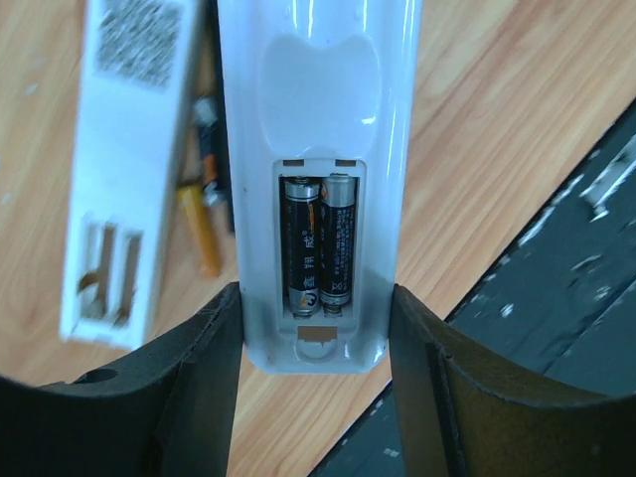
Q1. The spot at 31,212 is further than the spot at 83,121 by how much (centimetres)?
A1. 3.0 cm

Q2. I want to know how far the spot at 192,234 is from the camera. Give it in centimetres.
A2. 19.2 cm

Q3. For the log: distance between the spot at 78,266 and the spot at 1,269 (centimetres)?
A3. 5.0 cm

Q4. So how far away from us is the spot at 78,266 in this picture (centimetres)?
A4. 17.7 cm

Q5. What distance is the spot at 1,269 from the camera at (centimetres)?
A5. 19.6 cm

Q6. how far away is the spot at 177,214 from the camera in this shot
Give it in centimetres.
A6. 19.2 cm

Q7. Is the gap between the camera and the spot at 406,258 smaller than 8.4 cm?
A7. Nope

